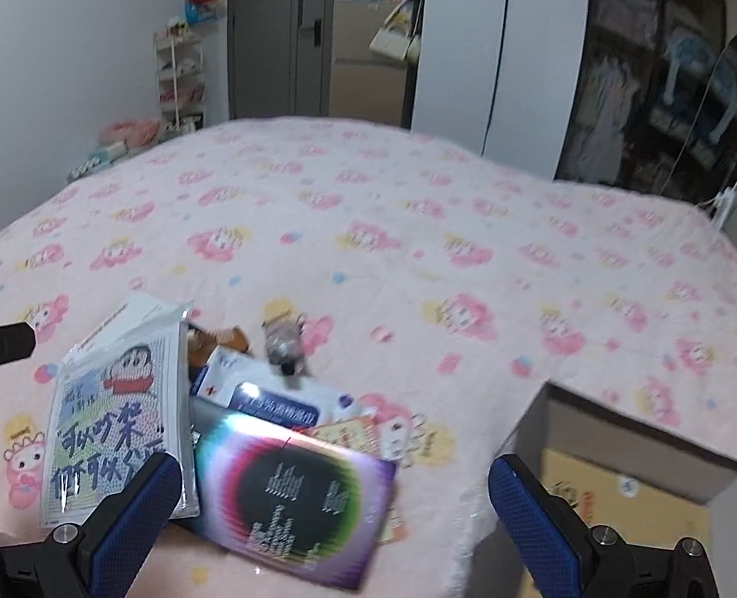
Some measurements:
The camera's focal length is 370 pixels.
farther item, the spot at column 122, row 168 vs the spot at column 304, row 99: spot at column 304, row 99
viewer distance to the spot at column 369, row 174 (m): 0.83
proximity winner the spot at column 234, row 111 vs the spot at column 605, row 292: spot at column 605, row 292
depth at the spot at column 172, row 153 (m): 0.89
